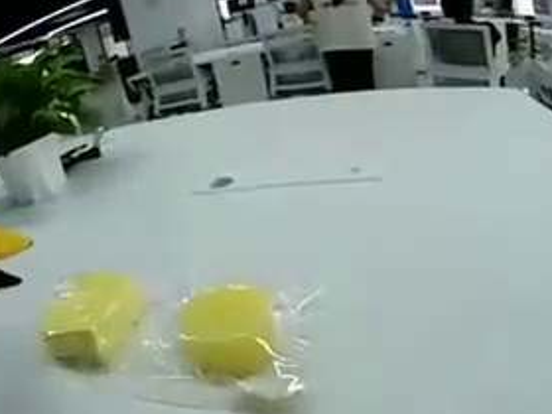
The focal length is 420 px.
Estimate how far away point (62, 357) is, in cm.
38.4
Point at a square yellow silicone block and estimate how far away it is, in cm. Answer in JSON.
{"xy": [95, 312], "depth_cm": 36.8}
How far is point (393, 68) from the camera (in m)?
2.645
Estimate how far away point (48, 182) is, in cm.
83.4
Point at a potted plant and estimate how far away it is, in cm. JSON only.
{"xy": [8, 119], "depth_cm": 70.8}
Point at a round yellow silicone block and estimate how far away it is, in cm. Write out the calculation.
Location: (227, 322)
Edge pixels: (182, 331), (276, 331)
Span in the image = 276 − 182 = 94 px
Physical span ≈ 7.4 cm
Distance = focal length × physical span ÷ span in the image = 420 × 7.4 ÷ 94 = 33.1 cm
